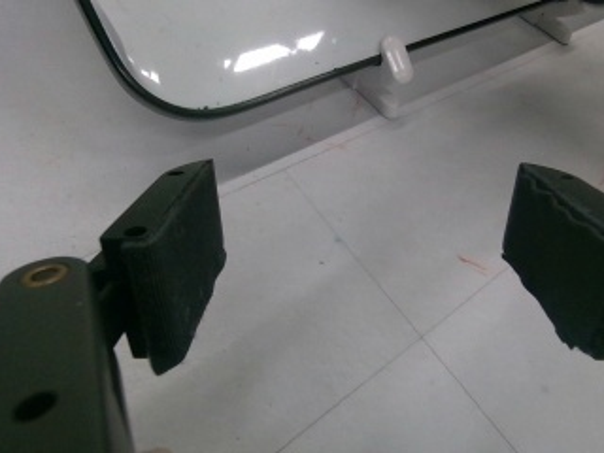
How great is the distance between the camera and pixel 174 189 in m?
0.09

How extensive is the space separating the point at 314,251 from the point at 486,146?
0.12m

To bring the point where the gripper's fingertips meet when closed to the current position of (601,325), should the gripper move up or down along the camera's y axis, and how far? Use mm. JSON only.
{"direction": "down", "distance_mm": 23}

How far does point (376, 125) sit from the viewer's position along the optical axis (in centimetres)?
20.8

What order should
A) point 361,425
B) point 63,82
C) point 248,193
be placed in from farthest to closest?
point 63,82 > point 248,193 > point 361,425

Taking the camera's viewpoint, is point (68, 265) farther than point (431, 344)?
No

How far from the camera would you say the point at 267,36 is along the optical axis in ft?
0.54

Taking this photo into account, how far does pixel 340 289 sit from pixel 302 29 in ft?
0.36

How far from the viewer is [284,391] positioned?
0.13m

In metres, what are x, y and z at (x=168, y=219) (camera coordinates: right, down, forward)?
(-0.026, -0.001, 0.082)

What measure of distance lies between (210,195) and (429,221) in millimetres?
106

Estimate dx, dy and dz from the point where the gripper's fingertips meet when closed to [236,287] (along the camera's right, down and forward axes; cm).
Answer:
(-3.8, 2.7, 4.6)

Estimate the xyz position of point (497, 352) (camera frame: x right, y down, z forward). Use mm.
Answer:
(73, 47, 146)

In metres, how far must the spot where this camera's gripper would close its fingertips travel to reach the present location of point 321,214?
0.07

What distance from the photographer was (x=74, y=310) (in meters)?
0.07

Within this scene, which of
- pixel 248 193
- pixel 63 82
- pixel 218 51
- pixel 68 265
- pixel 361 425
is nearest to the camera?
pixel 68 265

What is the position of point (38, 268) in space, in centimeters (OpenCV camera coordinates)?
(-4.7, 0.8, 7.8)

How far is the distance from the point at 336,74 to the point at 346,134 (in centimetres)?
3.2

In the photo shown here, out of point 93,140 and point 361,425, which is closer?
point 361,425

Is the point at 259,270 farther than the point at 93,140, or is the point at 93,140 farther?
the point at 93,140

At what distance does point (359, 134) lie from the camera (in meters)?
0.20

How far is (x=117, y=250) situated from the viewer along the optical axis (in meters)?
0.08

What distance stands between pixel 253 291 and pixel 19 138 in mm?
123

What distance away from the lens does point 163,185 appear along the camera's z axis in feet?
0.32

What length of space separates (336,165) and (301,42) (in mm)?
55

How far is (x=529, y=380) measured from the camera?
141mm

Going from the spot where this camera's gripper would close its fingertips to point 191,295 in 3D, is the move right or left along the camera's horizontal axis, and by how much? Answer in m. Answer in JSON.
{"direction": "left", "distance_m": 0.038}
